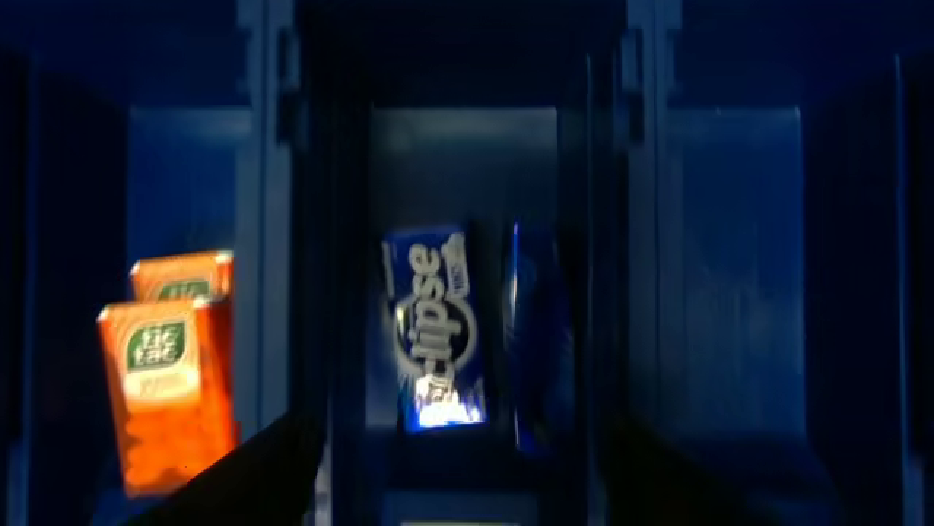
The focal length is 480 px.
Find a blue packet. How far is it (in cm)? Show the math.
Pixel: (435, 341)
Edges: (423, 230), (445, 426)
Size in the image = √((445 - 423)² + (426 - 230)²) = 197 px
Real size ≈ 7.2 cm
Depth = focal length · real size / size in the image = 480 · 7.2 / 197 = 17.5 cm
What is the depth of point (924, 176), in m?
0.14
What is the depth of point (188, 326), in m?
0.15
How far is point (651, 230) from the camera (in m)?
0.12
